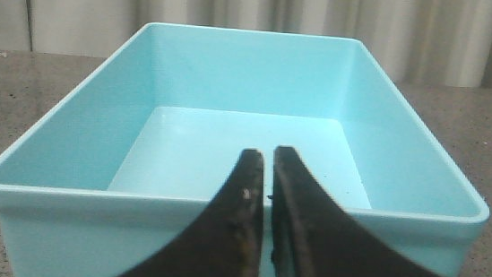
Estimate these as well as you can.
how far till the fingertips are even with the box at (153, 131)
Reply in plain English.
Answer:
Around 31.8 cm forward.
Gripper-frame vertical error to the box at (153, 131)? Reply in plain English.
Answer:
Move the gripper 14.5 cm down.
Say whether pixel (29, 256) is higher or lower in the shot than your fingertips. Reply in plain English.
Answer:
In the shot, pixel (29, 256) appears lower than the fingertips.
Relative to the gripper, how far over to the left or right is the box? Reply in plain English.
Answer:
Maybe 11.4 cm left.
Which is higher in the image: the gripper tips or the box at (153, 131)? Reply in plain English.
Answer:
In the image, the box at (153, 131) appears higher than the gripper tips.
